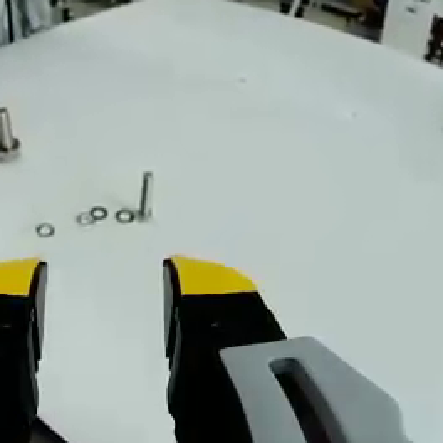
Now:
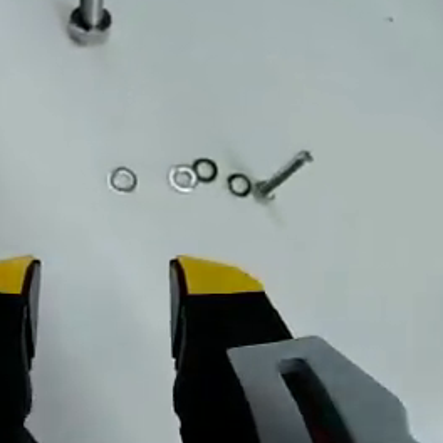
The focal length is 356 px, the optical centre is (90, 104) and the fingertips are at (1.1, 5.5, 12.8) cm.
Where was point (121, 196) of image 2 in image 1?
[45, 239]
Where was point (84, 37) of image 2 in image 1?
[5, 157]
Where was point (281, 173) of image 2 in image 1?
[141, 197]
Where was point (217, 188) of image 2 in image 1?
[109, 221]
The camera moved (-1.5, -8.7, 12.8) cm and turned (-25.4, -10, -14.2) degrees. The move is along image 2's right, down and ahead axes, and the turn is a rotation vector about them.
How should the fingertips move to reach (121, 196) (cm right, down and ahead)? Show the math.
Match in image 1: (45, 239)
Lens distortion: small
Corrected for the turn = (45, 239) rotated by (25.4, 10, 14.2) degrees = (98, 69)
Parallax in y = 69 - 196 = -127 px
Pixels from centre = 69 - 104 = -35 px
Depth = (focal length * move down - pixels from centre * move ahead) / parallax = (356 * (-8.7) - (-35) * 12.8) / (-127) = (-3097.2 - (-448)) / (-127) = -2649.2 / (-127) = 20.9 cm
Right of the camera = (x - centre x) * depth / focal length = (121 - 90) * 20.9 / 356 = 1.8 cm
Down from the camera = (y - centre y) * depth / focal length = (196 - 104) * 20.9 / 356 = 5.4 cm
Offset = (right, down, depth) - fingertips = (1.8, 5.4, 20.9) - (1.1, 5.5, 12.8) = (0.7, -0.1, 8.1) cm
If I closed now, would that point be between the fingertips? no
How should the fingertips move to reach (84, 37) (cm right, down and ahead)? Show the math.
Match in image 1: (5, 157)
Lens distortion: small
Corrected for the turn = (5, 157) rotated by (25.4, 10, 14.2) degrees = (76, -18)
Parallax in y = -18 - 37 = -55 px
Pixels from centre = -18 - 104 = -122 px
Depth = (focal length * move down - pixels from centre * move ahead) / parallax = (356 * (-8.7) - (-122) * 12.8) / (-55) = (-3097.2 - (-1561.6)) / (-55) = -1535.6 / (-55) = 27.9 cm
Right of the camera = (x - centre x) * depth / focal length = (84 - 90) * 27.9 / 356 = -0.5 cm
Down from the camera = (y - centre y) * depth / focal length = (37 - 104) * 27.9 / 356 = -5.3 cm
Offset = (right, down, depth) - fingertips = (-0.5, -5.3, 27.9) - (1.1, 5.5, 12.8) = (-1.6, -10.8, 15.1) cm
If I closed now, would that point be between the fingertips? no
